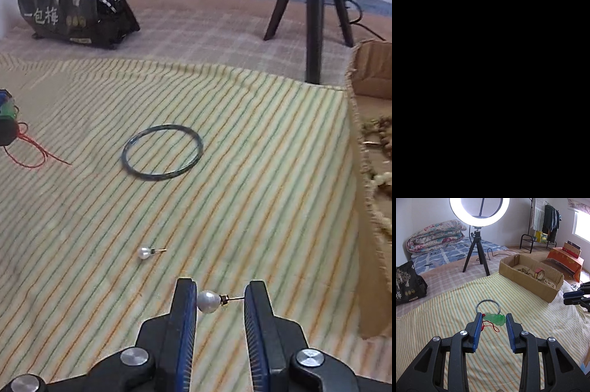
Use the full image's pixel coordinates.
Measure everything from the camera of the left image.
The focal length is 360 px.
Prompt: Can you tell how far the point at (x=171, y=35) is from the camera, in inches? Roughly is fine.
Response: Depth: 18in.

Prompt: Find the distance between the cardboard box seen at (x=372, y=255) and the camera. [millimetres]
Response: Maybe 161mm.

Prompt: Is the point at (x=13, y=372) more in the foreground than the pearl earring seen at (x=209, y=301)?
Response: nope

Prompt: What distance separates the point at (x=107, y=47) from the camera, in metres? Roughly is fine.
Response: I'd estimate 0.47m.

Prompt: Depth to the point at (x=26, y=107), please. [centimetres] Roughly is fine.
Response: Looks like 39cm.

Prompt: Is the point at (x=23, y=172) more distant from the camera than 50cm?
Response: nope

